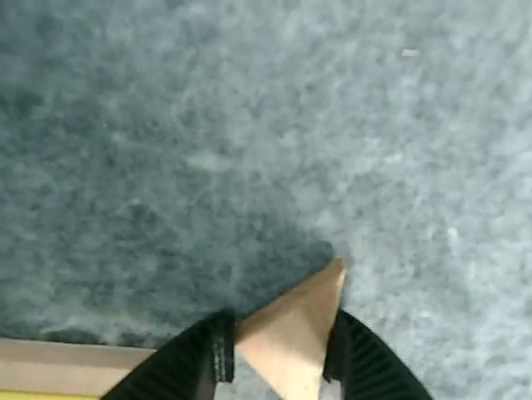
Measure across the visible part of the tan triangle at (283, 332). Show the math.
Actual size ≈ 2.2 cm
Edge pixels: (241, 323), (326, 342)
Apparent size = √((326 - 241)² + (342 - 323)²) = 87 px
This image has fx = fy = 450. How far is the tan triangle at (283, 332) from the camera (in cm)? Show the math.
Depth = focal length × actual size / apparent size = 450 × 2.2 / 87 = 11.4 cm
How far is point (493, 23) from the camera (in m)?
0.090
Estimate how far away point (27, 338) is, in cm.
12.3
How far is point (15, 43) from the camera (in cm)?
9.2
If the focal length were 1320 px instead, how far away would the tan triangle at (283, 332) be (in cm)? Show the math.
Depth = focal length × actual size / apparent size = 1320 × 2.2 / 87 = 33.4 cm
